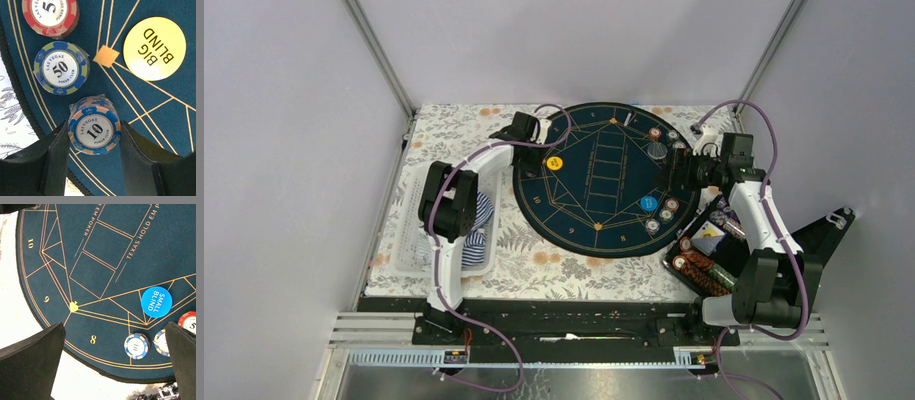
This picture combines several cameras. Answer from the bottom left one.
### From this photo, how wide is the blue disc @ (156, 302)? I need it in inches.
Around 2 in

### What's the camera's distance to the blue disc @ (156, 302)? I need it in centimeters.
Around 28 cm

